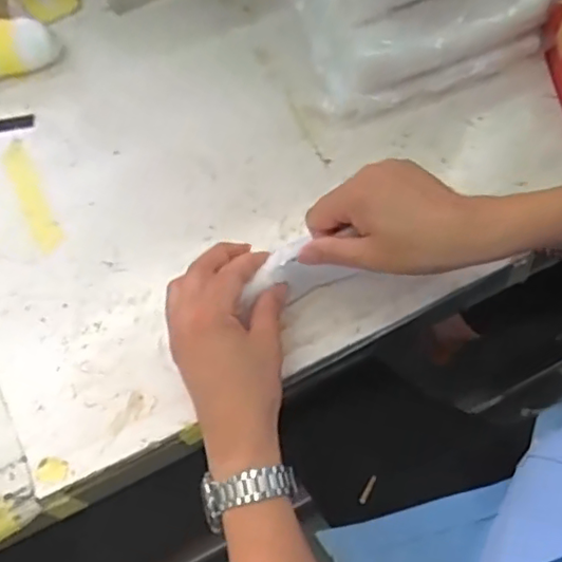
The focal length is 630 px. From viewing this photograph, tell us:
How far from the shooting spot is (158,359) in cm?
54.2

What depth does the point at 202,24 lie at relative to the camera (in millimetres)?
748

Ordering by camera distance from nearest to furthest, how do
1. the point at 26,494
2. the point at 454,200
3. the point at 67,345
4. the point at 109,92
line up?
the point at 454,200, the point at 26,494, the point at 67,345, the point at 109,92

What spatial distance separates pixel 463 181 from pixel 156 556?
0.909 meters

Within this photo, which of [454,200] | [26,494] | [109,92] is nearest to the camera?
[454,200]

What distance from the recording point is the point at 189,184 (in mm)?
641

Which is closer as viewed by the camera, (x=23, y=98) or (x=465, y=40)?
(x=465, y=40)

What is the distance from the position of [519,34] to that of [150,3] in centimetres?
41.1

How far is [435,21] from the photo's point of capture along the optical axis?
0.591m

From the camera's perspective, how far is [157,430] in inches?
20.24

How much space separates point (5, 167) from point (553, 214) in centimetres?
52.1

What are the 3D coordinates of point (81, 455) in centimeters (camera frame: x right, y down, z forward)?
(-15.5, 13.9, 51.3)

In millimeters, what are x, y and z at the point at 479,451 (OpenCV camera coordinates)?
(190, 164, 579)

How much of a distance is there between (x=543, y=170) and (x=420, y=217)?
205mm

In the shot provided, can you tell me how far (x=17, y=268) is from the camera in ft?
2.006

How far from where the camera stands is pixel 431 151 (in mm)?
605

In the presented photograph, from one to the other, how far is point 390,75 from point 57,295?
1.190 feet

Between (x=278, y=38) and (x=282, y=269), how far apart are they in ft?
0.984

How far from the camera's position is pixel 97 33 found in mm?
744

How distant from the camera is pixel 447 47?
1.983 feet

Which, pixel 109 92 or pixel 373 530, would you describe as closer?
pixel 373 530

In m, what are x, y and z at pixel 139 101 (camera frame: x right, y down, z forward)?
(-0.139, -0.179, 0.689)

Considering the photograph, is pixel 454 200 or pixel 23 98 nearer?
pixel 454 200
